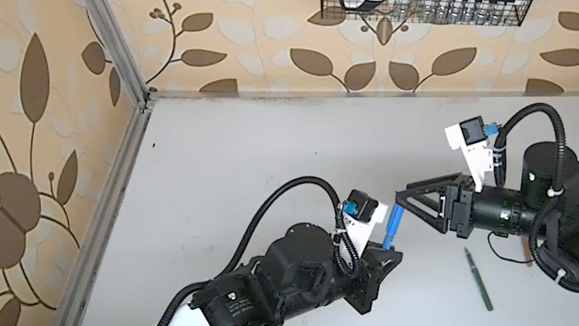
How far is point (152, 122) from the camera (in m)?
1.191
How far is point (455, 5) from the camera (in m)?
0.882
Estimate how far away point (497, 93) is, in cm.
124.5
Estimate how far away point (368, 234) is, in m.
0.631
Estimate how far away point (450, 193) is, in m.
0.623
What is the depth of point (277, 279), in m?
0.538
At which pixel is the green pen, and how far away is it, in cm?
(481, 288), 91.3 cm
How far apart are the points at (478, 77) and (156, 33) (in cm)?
74.8
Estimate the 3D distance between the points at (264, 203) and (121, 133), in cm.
70.0
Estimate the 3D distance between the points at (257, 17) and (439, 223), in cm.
67.0
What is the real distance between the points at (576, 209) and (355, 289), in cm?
27.9
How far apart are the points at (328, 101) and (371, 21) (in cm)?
21.9
